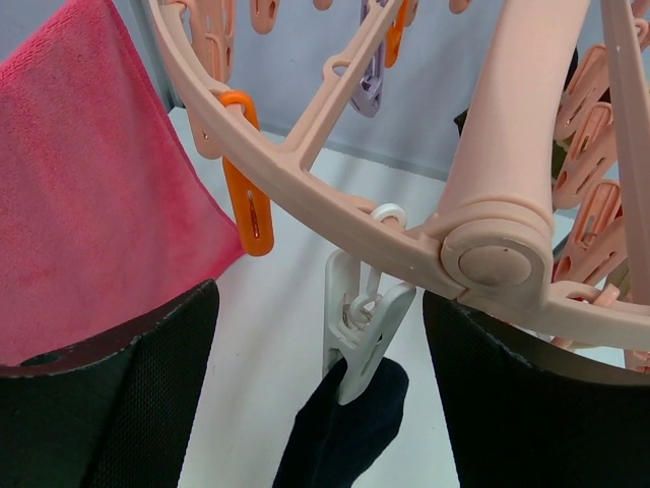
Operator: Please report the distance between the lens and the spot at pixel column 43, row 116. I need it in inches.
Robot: About 8.6 inches.
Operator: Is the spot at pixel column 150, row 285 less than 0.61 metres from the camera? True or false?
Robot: True.
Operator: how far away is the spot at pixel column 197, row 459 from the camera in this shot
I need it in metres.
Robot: About 0.376 metres.
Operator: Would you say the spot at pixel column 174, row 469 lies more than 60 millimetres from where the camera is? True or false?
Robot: True.
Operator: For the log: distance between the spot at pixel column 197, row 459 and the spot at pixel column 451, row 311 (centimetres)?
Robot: About 35.6 centimetres.
